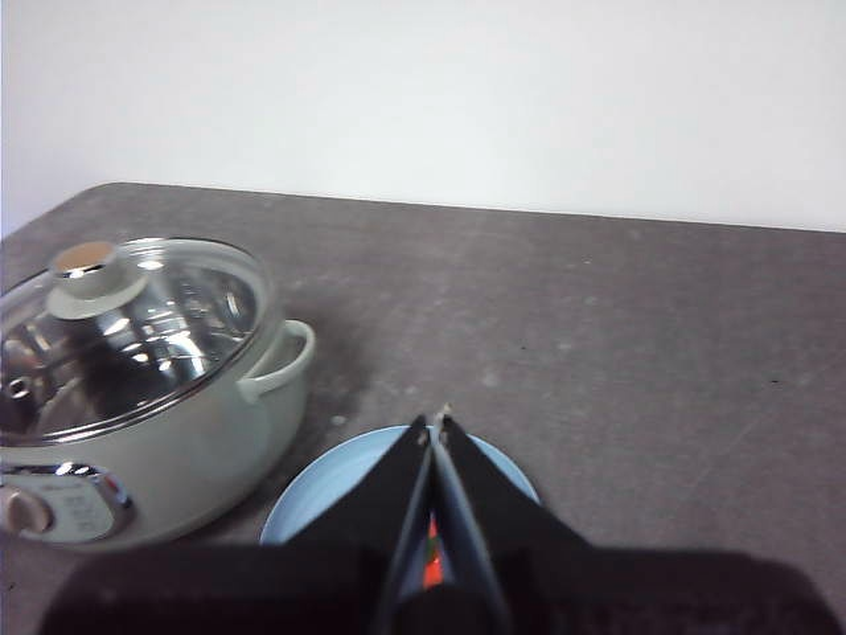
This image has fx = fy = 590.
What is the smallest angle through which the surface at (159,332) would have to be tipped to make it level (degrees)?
77
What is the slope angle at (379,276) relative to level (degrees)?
0
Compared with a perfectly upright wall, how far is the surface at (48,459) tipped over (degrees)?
15
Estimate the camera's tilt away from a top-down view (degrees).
52
